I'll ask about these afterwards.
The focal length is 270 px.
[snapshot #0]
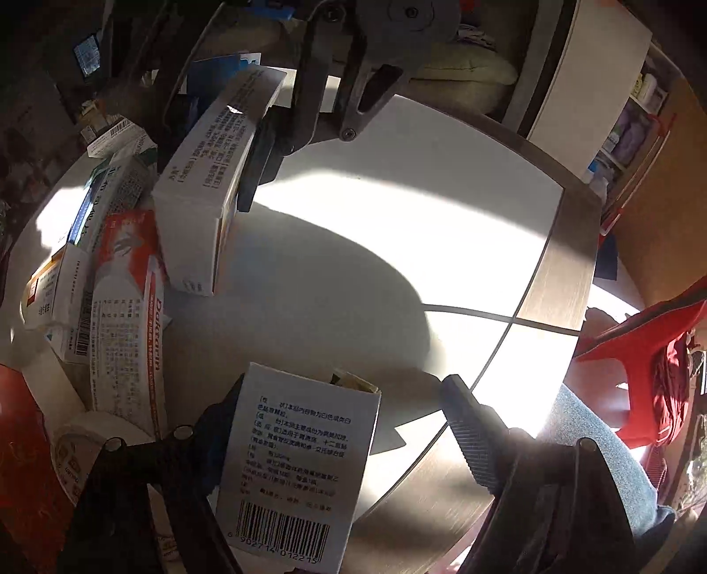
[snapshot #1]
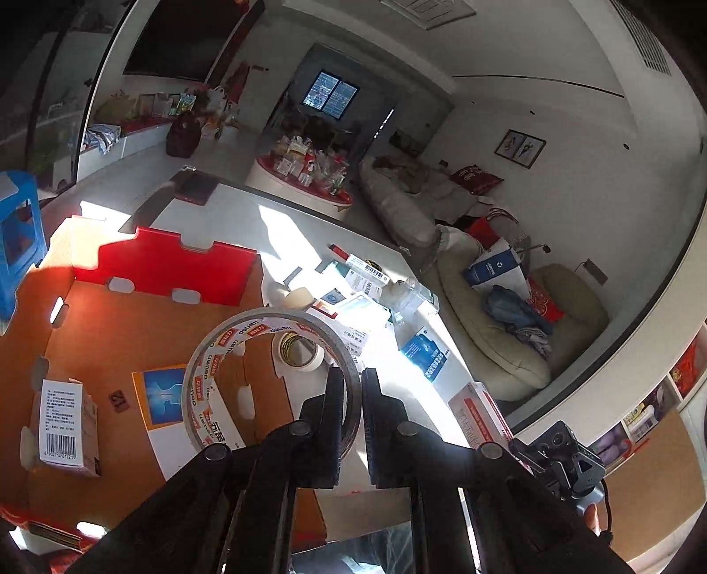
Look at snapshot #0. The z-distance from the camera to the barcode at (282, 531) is 5.7 cm.
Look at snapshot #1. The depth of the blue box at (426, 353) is 45.6 cm.
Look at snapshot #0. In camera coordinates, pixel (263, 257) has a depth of 15.9 cm.
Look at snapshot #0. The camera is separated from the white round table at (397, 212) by 17.2 cm.
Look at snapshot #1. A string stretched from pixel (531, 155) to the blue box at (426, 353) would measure 307.7 cm.
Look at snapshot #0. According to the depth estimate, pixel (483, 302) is 14.7 cm from the camera.
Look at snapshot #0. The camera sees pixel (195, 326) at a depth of 14.2 cm.
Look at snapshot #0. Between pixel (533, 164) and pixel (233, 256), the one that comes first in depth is pixel (233, 256).
